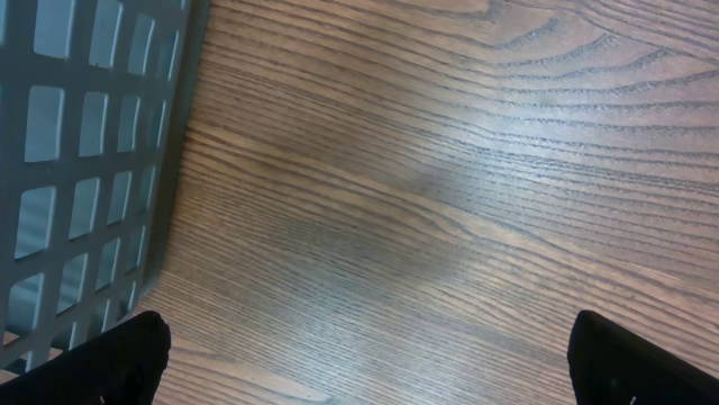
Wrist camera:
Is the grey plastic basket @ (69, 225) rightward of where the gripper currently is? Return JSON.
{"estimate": false}

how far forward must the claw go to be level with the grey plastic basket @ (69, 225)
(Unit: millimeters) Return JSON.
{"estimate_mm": 57}

